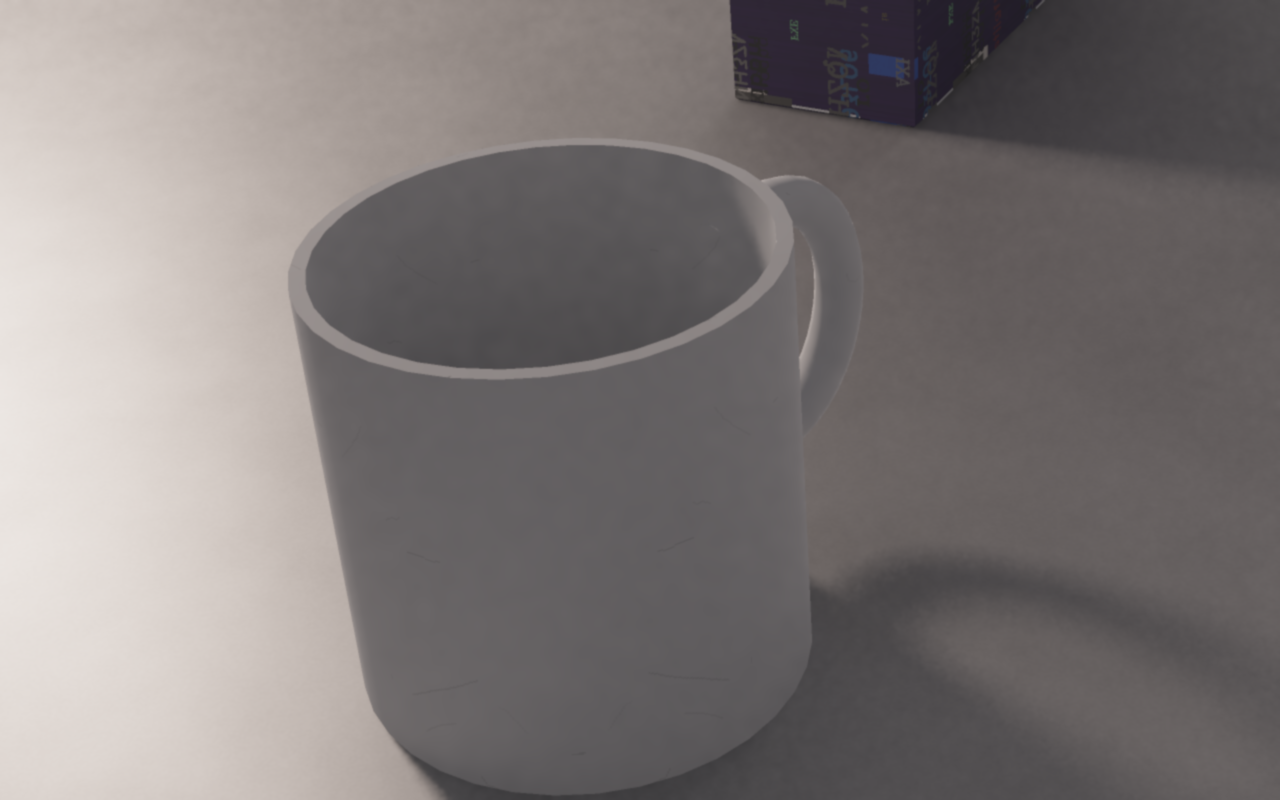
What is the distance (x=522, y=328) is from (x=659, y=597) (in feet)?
0.28

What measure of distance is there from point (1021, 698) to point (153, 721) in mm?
163

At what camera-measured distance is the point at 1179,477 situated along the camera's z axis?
0.43 metres

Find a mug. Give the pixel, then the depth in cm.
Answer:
[579, 492], 33.2 cm

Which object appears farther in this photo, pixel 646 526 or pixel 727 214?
pixel 727 214

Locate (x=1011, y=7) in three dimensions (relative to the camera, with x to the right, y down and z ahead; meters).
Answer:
(0.114, -0.121, 0.634)

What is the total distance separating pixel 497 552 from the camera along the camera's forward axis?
339 mm

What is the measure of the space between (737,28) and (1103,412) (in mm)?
197

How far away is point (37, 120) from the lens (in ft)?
2.11

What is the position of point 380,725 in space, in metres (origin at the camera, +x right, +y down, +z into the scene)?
(-0.049, 0.061, 0.386)

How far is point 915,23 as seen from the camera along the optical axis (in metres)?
0.57

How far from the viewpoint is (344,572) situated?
0.38 m

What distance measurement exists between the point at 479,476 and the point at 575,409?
0.02m

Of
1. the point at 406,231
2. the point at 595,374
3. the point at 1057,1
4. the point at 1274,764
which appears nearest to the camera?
the point at 595,374

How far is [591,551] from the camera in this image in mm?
338

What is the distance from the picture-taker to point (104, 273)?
55.1 centimetres

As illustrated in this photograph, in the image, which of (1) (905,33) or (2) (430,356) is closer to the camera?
(2) (430,356)

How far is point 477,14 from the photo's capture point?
690 millimetres
